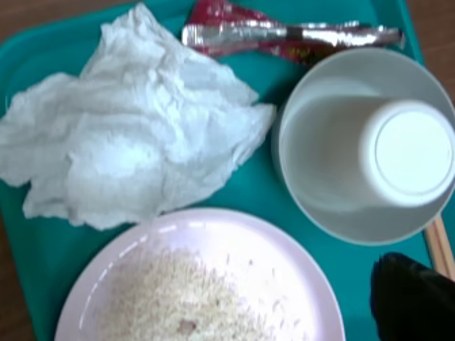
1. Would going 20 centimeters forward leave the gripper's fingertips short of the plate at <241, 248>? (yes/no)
no
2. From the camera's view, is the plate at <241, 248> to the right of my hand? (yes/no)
yes
